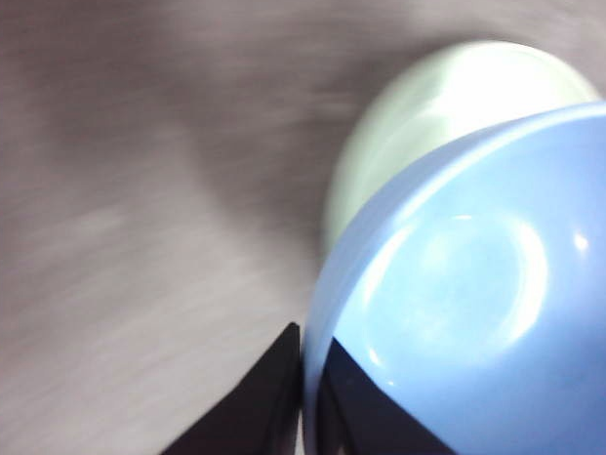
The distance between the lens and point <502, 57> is 24.6 centimetres.
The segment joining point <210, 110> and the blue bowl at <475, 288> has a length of 14.3 centimetres.
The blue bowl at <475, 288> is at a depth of 16.9 centimetres.
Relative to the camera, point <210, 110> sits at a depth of 21.3 centimetres.
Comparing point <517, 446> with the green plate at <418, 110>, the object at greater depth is the green plate at <418, 110>.
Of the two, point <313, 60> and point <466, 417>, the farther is point <313, 60>.
